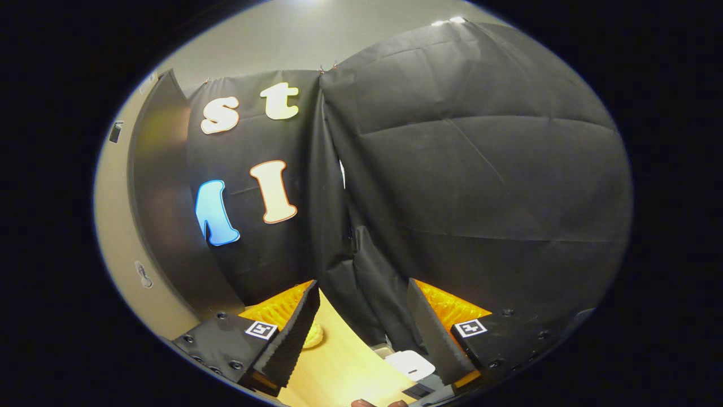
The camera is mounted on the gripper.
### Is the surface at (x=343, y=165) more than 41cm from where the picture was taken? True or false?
true

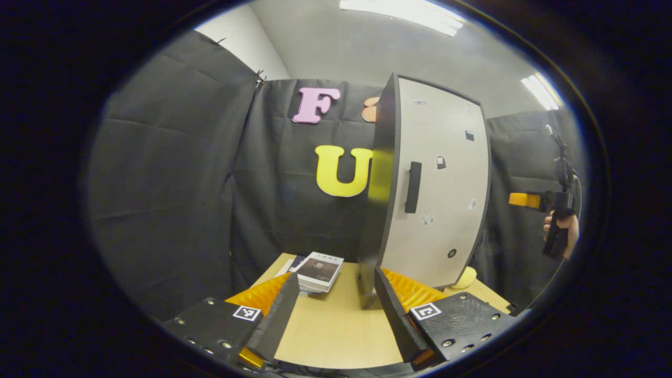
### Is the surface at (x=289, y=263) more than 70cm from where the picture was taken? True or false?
true

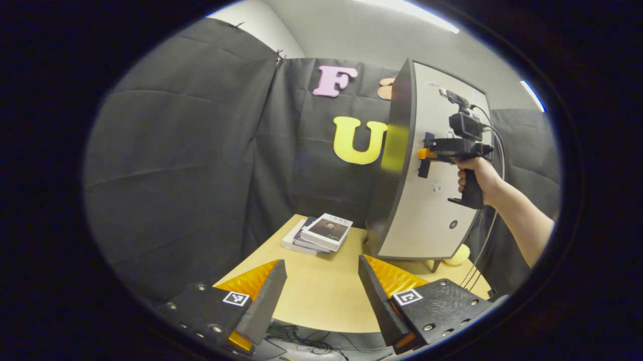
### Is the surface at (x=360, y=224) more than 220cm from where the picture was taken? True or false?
false

